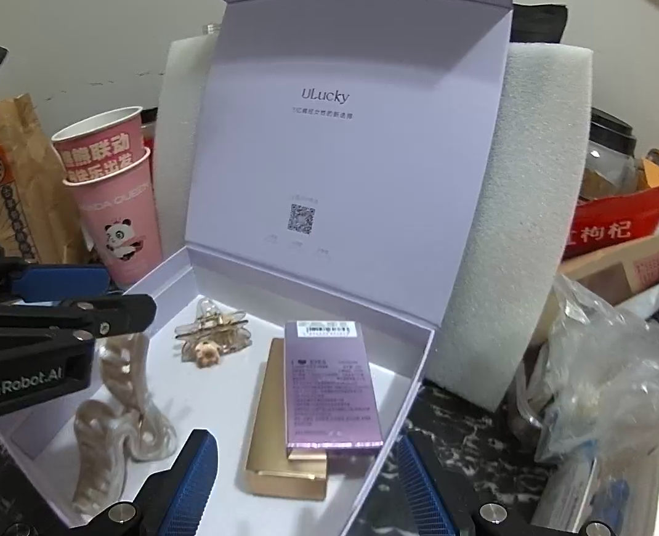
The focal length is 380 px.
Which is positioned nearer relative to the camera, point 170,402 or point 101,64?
point 170,402

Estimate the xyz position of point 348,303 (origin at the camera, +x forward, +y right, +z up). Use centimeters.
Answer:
(26.7, 1.4, -2.5)

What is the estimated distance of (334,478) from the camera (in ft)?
0.691

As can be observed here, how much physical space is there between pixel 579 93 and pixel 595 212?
0.080 meters

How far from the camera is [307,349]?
22.6 cm

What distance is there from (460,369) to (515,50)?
8.63 inches

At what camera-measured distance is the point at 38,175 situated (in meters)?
0.289

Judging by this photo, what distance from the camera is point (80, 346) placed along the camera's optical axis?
9.7 centimetres

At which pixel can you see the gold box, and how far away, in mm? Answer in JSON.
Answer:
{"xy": [285, 459], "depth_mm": 183}

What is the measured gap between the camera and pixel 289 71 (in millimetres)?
254

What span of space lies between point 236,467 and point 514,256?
8.64 inches

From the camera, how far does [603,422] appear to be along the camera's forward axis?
0.154 meters

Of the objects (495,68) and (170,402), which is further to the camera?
(170,402)

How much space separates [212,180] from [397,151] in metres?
0.153

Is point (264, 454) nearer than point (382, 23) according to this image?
Yes

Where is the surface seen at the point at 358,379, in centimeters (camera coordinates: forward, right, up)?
(21.2, 1.7, -6.4)

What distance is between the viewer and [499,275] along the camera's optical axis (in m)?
0.220

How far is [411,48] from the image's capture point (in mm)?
217
